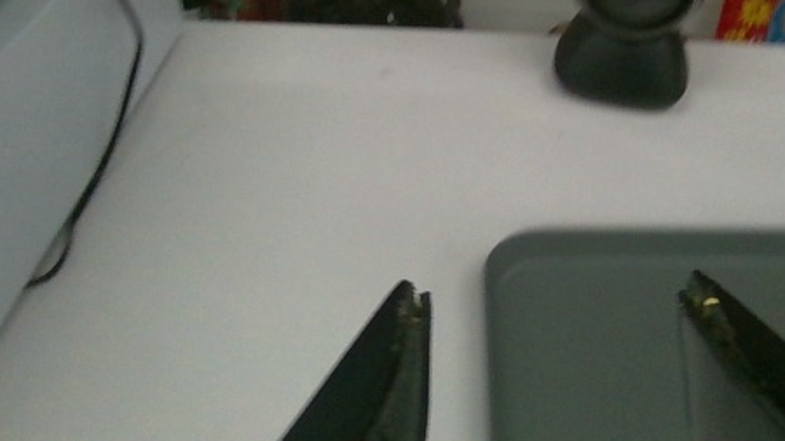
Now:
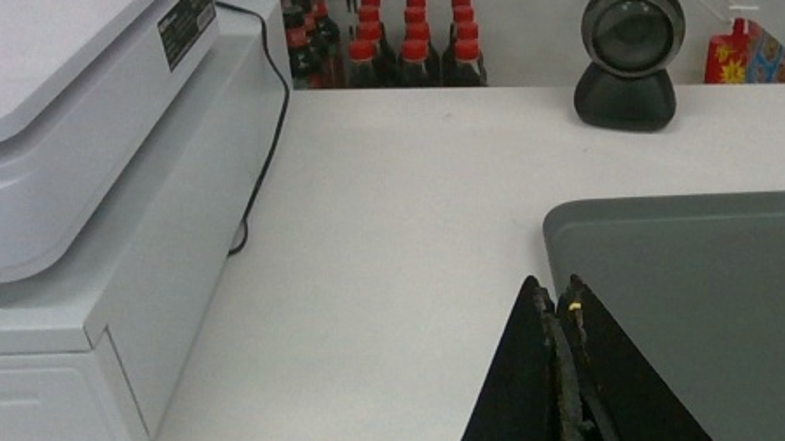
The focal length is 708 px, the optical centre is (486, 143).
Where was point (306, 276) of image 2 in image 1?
[135, 327]
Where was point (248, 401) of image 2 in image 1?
out of view
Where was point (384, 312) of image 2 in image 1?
[236, 399]
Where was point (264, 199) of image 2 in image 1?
[107, 191]
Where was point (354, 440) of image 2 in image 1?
out of view
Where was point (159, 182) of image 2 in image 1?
out of view
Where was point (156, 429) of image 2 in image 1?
out of view
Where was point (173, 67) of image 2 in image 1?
out of view
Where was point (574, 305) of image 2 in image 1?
on the gripper
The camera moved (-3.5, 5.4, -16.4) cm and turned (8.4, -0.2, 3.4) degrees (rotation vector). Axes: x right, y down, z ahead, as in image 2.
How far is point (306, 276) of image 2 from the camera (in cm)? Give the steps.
Same point in image 1: (135, 327)
Lens distortion: small
With the camera's turn undone = (135, 327) rotated by (-8.4, 0.2, -3.4) degrees = (135, 465)
Shift in y = 465 - 276 = 189 px
Pixels from centre = 465 - 143 = 322 px
Depth = (focal length * move down - pixels from centre * move ahead) / shift = (708 * 5.4 - 322 * (-16.4)) / 189 = (3823.2 - (-5280.8)) / 189 = 9104 / 189 = 48.2 cm
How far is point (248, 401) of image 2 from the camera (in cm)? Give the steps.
Same point in image 1: out of view, so can't triangulate
Depth ~ 39.0 cm
